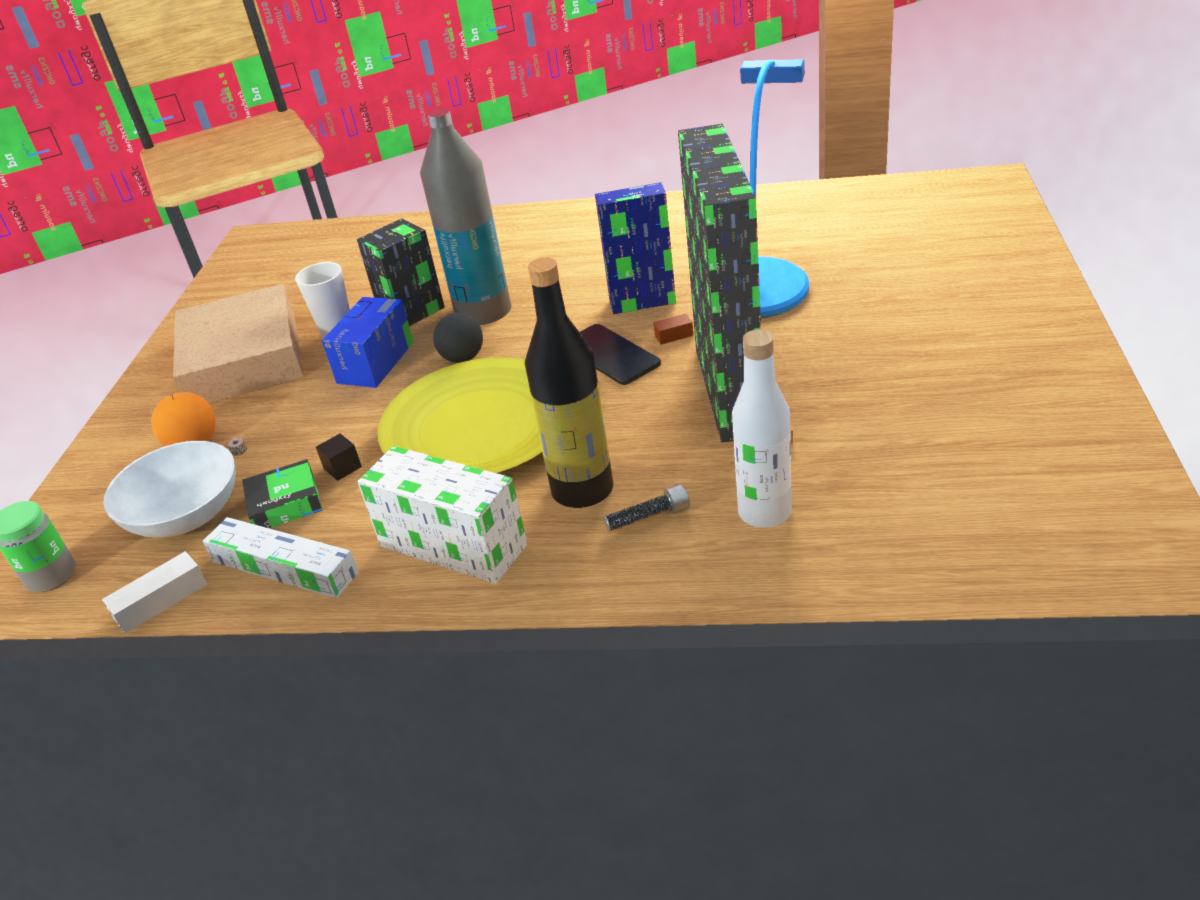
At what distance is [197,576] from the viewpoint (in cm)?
121.0

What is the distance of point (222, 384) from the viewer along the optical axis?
1510mm

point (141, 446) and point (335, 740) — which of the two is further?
point (141, 446)

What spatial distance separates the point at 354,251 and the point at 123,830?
1132 mm

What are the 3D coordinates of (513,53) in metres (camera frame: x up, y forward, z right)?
(1.438, 3.861, -0.314)

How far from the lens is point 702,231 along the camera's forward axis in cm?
116.4

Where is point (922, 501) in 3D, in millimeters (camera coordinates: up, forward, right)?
(-57, 1182, 358)

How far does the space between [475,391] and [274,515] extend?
1.058 feet

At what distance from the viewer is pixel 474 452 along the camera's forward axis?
134.7 cm

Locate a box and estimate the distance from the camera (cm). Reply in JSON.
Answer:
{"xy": [402, 268], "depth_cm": 156.6}

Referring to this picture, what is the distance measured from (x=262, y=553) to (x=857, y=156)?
5.095 feet

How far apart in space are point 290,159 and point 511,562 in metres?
1.927

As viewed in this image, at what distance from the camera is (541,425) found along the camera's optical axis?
1187 millimetres

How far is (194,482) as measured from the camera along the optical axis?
1.363m

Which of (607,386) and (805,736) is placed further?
(607,386)

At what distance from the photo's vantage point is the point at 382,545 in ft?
4.043

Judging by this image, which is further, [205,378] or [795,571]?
[205,378]

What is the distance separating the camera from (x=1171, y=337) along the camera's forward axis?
2451 mm
